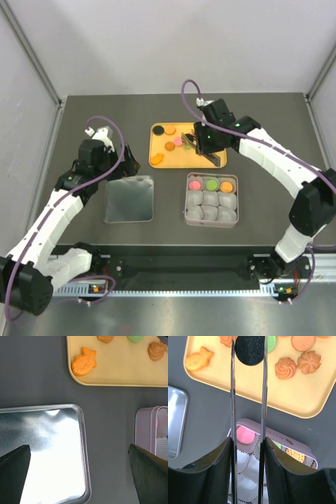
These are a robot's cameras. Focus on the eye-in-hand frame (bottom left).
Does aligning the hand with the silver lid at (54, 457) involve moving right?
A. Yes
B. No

B

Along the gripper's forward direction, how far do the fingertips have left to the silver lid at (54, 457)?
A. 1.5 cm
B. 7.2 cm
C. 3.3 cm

B

